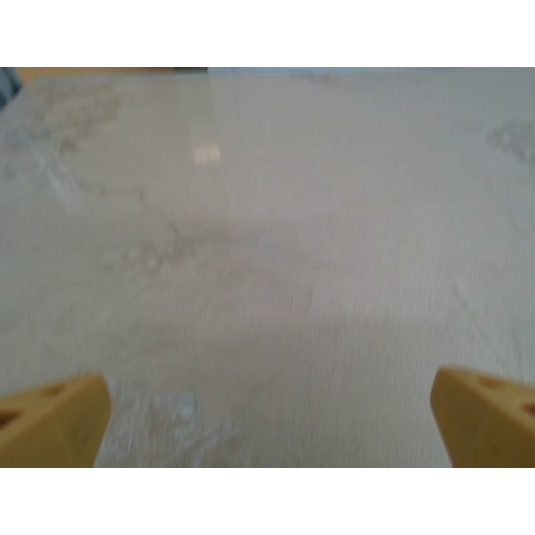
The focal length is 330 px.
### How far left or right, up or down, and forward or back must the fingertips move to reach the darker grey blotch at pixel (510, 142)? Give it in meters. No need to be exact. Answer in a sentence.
That's 0.20 m to the right, 0.05 m up and 0.22 m forward.

